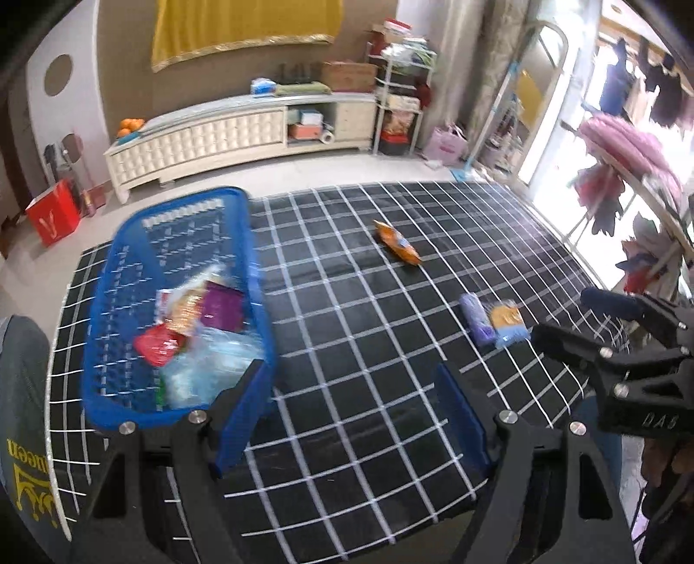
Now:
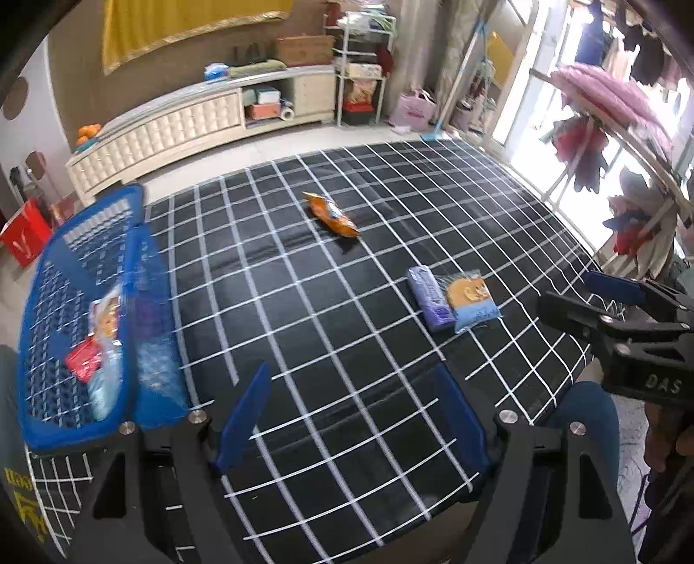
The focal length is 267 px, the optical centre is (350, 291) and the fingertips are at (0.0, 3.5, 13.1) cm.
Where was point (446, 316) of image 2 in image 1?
[490, 334]
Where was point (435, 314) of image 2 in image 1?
[482, 332]
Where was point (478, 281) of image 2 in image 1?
[513, 309]
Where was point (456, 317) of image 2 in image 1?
[497, 335]
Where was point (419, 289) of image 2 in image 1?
[470, 311]
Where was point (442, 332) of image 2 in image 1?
[486, 346]
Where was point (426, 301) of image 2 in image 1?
[476, 321]
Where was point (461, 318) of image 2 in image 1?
[501, 337]
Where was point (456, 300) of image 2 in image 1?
[497, 322]
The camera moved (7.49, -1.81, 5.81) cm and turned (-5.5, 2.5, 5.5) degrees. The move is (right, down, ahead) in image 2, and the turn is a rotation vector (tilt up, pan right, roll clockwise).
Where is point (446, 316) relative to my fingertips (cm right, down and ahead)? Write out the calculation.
In image 1: (490, 334)
Lens distortion: too large to triangulate
Depth by eye ≈ 27.8 cm
Right of the camera ≈ 10.5 cm
Down from the camera ≈ 2.7 cm
From the fingertips = (right, down, depth) - fingertips = (10.5, 2.7, 27.8) - (0.0, 3.5, 13.1) = (10.5, -0.8, 14.7) cm
Would closing now pinch that exact spot? no
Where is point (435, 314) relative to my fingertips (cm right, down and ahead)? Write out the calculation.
In image 1: (482, 332)
Lens distortion: too large to triangulate
Depth by eye ≈ 27.8 cm
Right of the camera ≈ 9.1 cm
Down from the camera ≈ 2.5 cm
From the fingertips = (right, down, depth) - fingertips = (9.1, 2.5, 27.8) - (0.0, 3.5, 13.1) = (9.1, -1.0, 14.7) cm
Would closing now pinch that exact spot? no
